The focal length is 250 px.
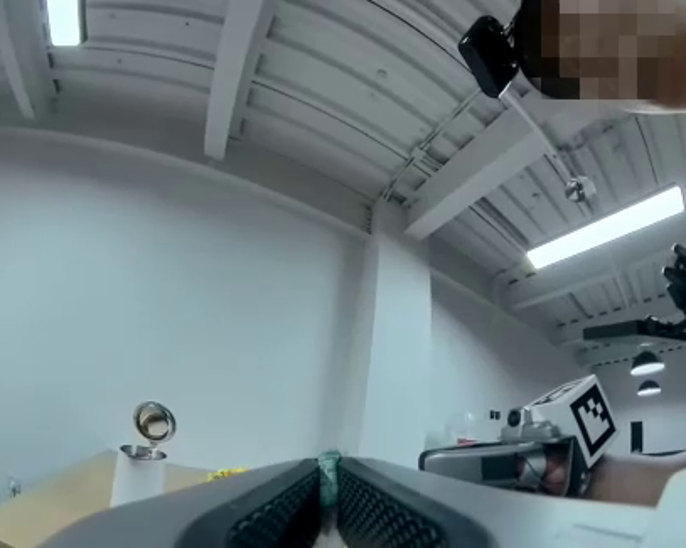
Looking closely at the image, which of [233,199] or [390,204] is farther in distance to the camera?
[390,204]

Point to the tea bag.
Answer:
(326, 472)

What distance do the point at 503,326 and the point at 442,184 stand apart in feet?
6.43

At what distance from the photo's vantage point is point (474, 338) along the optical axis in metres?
2.37

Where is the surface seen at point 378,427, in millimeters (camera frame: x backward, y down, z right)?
(-1264, 853, 218)

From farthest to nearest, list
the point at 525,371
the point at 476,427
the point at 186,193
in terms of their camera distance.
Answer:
the point at 525,371 > the point at 476,427 > the point at 186,193

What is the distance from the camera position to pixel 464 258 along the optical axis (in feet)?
8.57

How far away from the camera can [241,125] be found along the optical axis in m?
1.68

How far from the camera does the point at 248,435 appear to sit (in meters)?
1.15

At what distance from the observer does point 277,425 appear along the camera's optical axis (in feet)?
4.08

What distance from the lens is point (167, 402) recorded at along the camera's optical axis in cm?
102.1

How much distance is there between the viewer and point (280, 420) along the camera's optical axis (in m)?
1.26

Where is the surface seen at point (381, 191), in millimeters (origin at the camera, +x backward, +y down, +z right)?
(-2111, -682, 321)

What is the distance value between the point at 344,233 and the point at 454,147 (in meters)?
1.01

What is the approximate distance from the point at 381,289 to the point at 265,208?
987 millimetres

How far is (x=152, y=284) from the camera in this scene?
121.4cm

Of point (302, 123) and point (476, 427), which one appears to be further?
point (476, 427)

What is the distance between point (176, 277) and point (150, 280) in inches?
5.79
